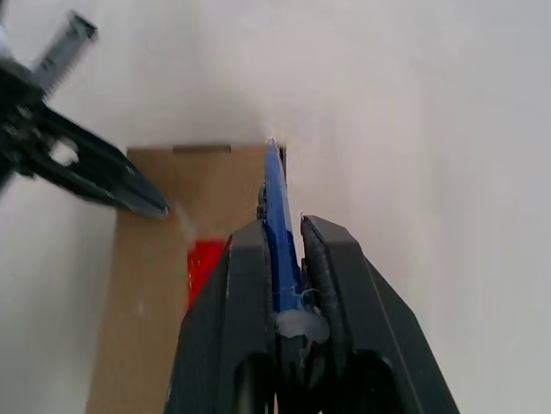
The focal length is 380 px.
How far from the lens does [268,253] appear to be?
7.6cm

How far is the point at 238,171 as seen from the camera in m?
0.202

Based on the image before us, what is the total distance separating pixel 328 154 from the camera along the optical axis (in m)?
0.260

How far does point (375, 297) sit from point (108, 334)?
0.523 ft

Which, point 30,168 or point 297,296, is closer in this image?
point 297,296

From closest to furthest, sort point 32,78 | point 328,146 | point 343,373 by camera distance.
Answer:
1. point 343,373
2. point 32,78
3. point 328,146

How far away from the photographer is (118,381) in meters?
0.175

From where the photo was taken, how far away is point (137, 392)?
0.172 m

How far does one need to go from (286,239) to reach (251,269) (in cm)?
1.6

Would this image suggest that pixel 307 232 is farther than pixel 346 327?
Yes

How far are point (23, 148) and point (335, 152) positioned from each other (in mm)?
180

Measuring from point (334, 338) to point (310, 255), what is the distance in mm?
23

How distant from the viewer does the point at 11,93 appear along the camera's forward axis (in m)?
0.152

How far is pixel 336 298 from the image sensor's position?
65 millimetres

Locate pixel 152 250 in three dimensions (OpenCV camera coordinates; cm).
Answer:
(-6.3, 2.2, 19.2)

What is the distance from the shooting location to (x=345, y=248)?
74 mm

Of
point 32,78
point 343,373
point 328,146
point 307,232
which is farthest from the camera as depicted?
point 328,146

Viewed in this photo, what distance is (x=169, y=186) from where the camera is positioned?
0.662 feet

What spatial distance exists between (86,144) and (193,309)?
0.146m

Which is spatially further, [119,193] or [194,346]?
[119,193]

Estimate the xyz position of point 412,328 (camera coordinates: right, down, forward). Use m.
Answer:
(0.022, 0.019, 0.062)

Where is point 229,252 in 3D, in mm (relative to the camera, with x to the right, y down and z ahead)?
(-9, 9, 74)
